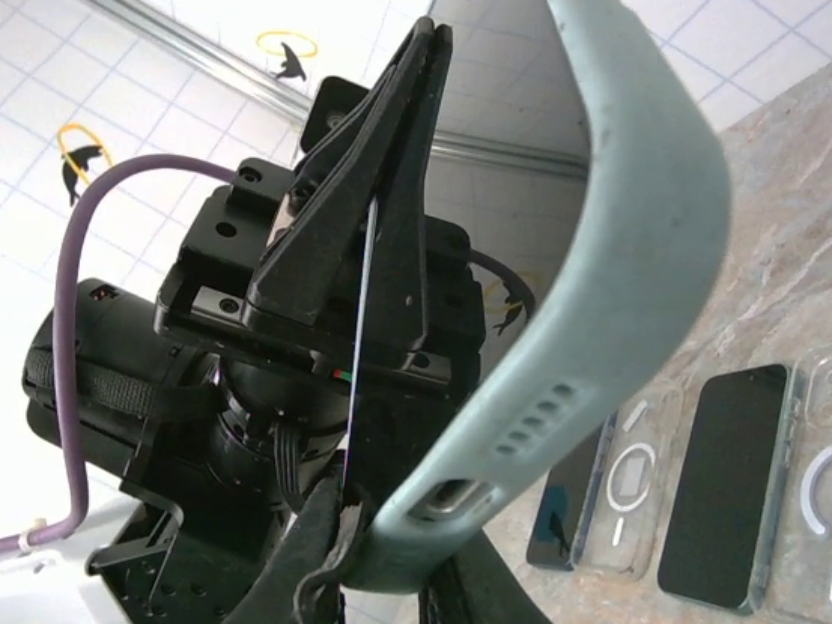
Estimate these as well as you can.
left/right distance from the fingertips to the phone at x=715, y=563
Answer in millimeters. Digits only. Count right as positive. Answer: 187
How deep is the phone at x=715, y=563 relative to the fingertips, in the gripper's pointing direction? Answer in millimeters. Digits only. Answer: 159
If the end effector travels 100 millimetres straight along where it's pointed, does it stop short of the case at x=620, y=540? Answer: Yes
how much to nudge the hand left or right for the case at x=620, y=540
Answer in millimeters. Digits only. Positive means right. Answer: 171
